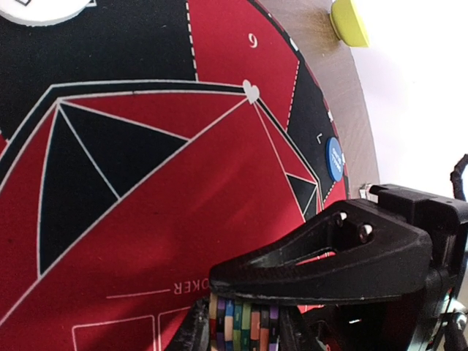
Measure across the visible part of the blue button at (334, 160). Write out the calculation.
True size ≈ 4.8 cm
Opposite edges: (333, 137), (336, 181)
Size in the image = sqrt((336 - 333)^2 + (181 - 137)^2) = 44 px
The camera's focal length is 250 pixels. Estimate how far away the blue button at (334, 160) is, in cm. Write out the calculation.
Depth = focal length * true size / size in the image = 250 * 4.8 / 44 = 27.3 cm
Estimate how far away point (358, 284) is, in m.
0.069
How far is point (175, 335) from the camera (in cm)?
6.4
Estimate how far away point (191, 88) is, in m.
0.111
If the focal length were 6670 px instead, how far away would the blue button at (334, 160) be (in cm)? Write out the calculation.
Depth = focal length * true size / size in the image = 6670 * 4.8 / 44 = 727.6 cm
